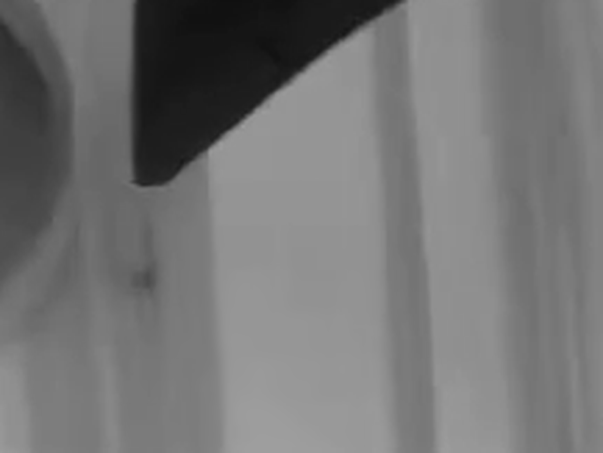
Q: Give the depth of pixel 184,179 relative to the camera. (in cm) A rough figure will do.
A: 18
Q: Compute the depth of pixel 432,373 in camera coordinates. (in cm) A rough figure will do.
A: 19
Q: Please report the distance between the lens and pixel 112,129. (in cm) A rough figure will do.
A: 18
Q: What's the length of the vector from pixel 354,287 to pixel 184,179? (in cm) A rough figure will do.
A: 4
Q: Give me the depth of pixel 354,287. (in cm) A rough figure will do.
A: 18
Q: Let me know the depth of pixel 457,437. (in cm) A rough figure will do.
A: 19
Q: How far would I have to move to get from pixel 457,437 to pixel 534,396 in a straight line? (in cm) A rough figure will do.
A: 2
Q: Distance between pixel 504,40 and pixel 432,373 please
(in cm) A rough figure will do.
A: 7
